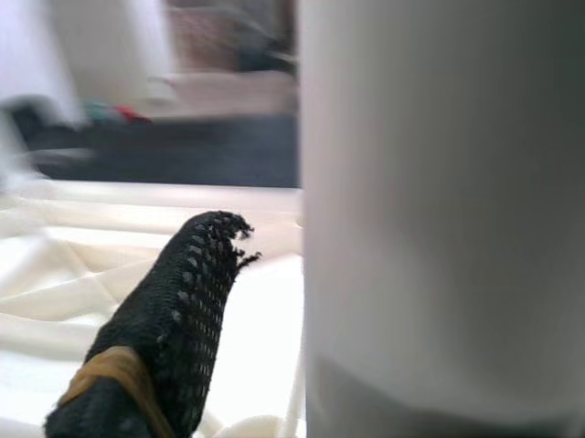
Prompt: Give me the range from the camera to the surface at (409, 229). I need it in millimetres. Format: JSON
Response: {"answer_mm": 83}

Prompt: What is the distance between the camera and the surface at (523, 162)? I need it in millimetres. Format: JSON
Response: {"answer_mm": 69}

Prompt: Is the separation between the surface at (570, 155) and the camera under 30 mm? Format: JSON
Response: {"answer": false}

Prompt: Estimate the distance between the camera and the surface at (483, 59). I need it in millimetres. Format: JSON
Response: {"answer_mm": 67}

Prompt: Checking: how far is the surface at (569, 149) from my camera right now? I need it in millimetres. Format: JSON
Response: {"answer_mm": 66}

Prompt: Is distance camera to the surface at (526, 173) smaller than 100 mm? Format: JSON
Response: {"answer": true}

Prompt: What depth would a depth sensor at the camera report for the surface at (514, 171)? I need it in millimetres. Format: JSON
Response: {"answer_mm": 70}

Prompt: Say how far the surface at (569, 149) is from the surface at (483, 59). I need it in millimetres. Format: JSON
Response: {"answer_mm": 22}

